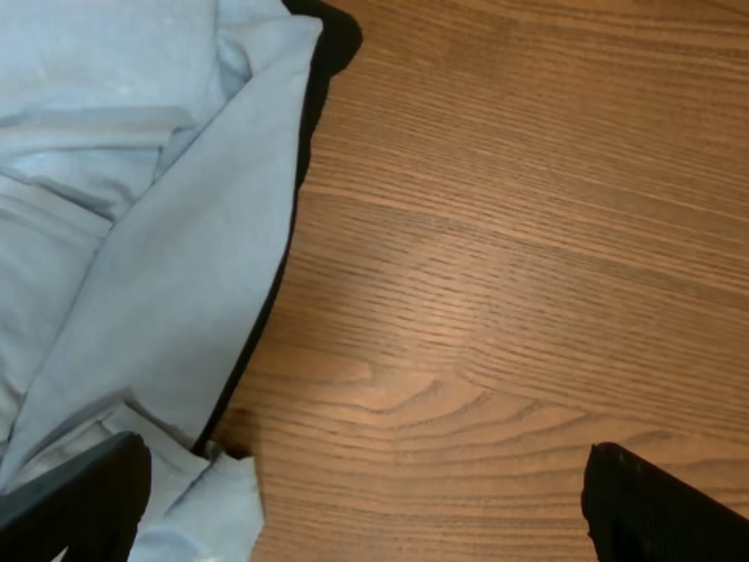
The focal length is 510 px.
Tool tip up/down in camera frame to the light blue cloth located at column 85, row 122 - up
the light blue cloth horizontal side vs hand - left
end effector to the light blue cloth axial - 18 centimeters
